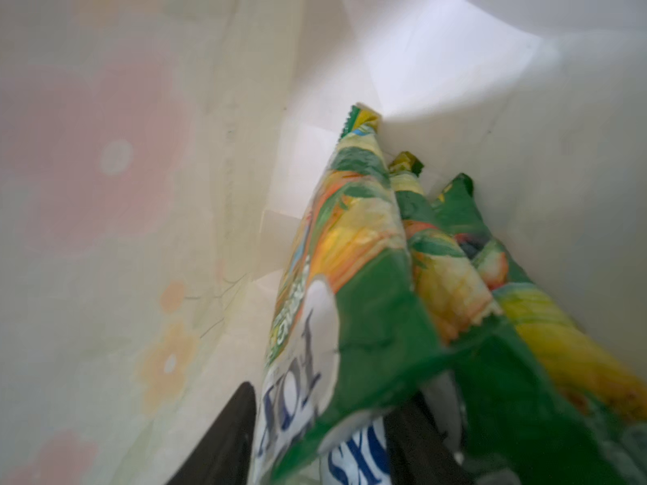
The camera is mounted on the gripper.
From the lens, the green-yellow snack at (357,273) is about 7.2 cm away.
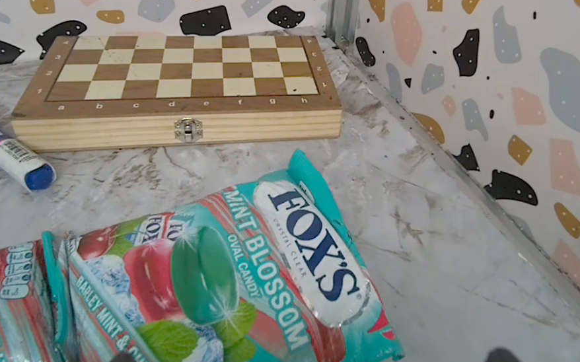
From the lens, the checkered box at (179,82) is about 36.1 cm away.
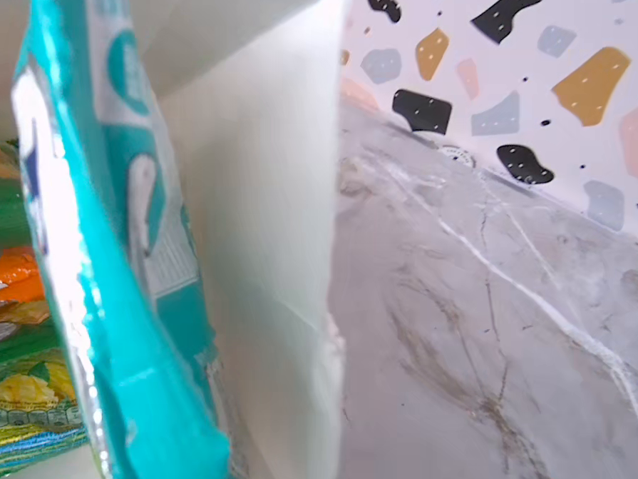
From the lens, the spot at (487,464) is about 30.9 cm away.
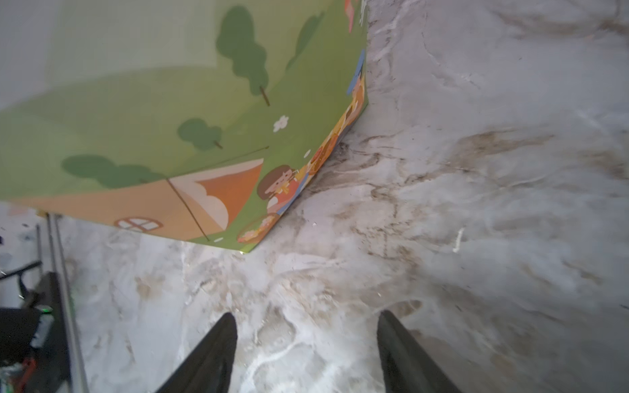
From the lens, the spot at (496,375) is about 12.6 cm away.
